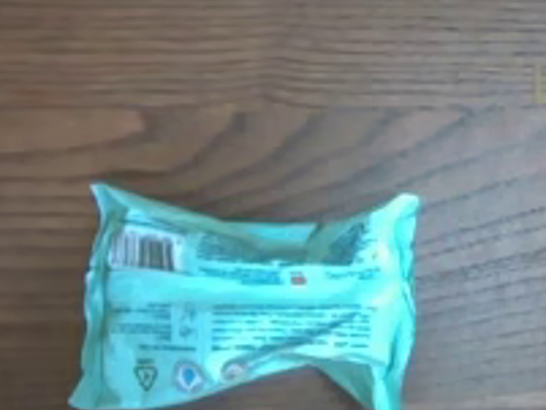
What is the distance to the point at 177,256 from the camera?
1.099 ft

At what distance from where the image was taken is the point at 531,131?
1.186 ft

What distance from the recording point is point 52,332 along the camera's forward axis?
36.3 centimetres

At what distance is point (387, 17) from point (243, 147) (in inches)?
3.18

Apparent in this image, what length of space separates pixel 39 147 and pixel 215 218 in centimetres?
7.3

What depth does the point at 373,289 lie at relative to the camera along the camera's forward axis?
0.323m

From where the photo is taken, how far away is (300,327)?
12.77 inches

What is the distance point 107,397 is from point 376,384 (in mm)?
101

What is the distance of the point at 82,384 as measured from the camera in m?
0.352

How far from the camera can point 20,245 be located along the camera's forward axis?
0.368 meters

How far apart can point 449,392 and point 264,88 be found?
0.475 ft

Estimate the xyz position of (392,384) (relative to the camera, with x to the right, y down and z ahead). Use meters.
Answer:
(0.044, 0.066, 0.322)

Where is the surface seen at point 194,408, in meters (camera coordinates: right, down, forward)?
(-0.029, 0.080, 0.356)

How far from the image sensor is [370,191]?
0.362 m

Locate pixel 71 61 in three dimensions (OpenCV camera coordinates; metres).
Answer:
(-0.076, -0.056, 0.376)

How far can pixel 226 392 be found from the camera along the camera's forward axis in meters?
0.355
